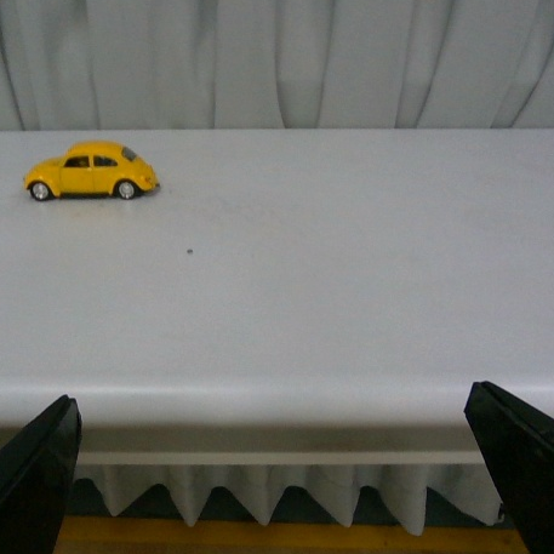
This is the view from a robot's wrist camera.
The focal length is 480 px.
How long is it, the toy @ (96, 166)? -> 119mm.
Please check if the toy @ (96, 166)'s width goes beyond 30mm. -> Yes.
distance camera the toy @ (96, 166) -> 456mm.
